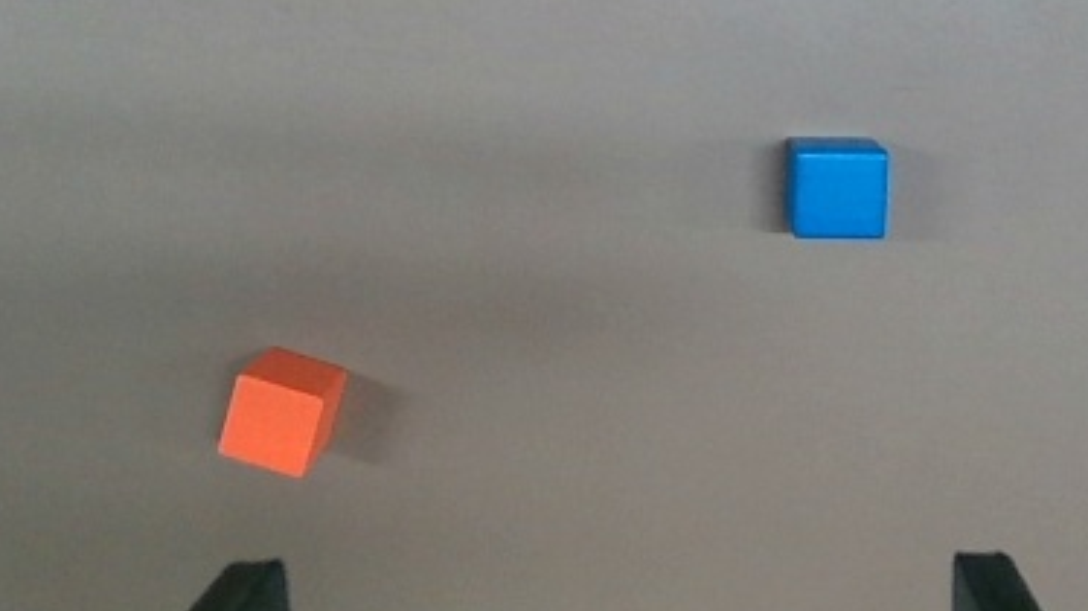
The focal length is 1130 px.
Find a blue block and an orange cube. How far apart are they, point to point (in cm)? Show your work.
Blue block: at (836, 173), depth ≈ 60.3 cm
Orange cube: at (286, 400), depth ≈ 62.3 cm
Offset in the image plane ≈ 32.7 cm
Depth offset = 62.3 − 60.3 = 2.0 cm
Straight-line distance = √(offset in the image plane² + depth offset²) = √(32.7² + 2.0²) = 32.8 cm
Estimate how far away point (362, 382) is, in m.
0.671
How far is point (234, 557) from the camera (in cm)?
68.8
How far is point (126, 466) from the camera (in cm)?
67.9
